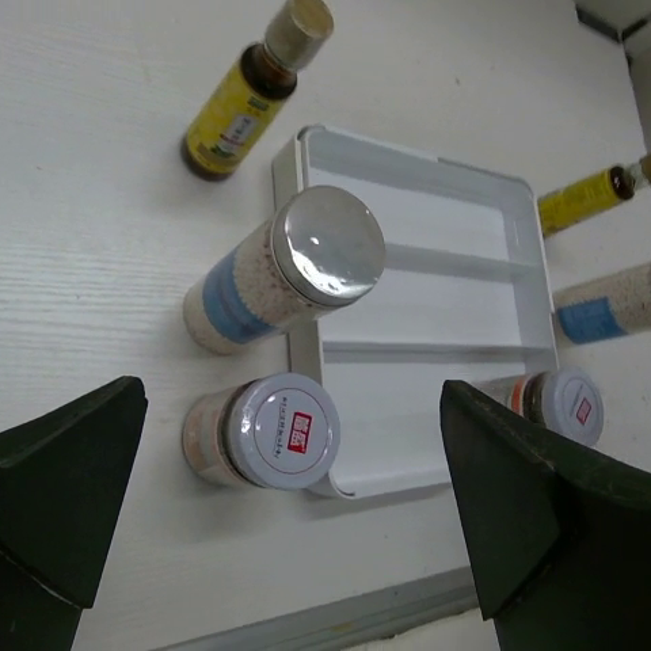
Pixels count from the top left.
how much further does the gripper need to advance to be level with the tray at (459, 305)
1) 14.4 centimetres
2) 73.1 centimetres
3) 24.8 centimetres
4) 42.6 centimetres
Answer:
3) 24.8 centimetres
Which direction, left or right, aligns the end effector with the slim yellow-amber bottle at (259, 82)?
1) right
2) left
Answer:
2) left
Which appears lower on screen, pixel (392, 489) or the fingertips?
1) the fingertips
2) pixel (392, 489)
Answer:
2) pixel (392, 489)
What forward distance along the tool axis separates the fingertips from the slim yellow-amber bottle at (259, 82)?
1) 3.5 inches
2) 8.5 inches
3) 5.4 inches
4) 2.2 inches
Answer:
2) 8.5 inches
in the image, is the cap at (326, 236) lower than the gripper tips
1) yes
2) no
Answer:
2) no
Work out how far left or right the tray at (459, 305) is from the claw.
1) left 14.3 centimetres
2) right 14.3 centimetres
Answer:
2) right 14.3 centimetres
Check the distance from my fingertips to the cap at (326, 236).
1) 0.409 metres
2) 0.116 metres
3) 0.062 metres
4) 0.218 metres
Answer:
2) 0.116 metres
